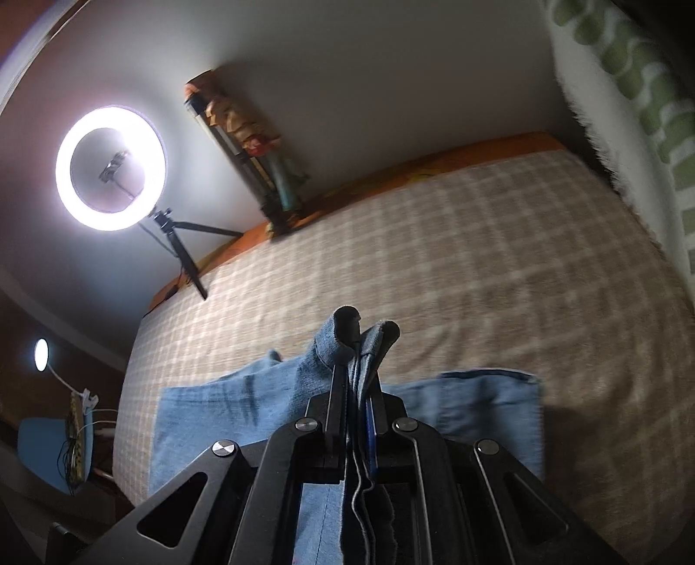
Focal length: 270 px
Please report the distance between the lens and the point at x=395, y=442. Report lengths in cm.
Somewhere near 7.6 centimeters.

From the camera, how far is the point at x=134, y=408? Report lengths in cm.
44.3 centimeters or so.

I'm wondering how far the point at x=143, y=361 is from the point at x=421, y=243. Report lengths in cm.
Just about 68.9 centimeters.

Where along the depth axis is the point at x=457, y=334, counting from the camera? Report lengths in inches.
Estimated at 8.9 inches.

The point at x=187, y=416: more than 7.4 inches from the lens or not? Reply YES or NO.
YES.

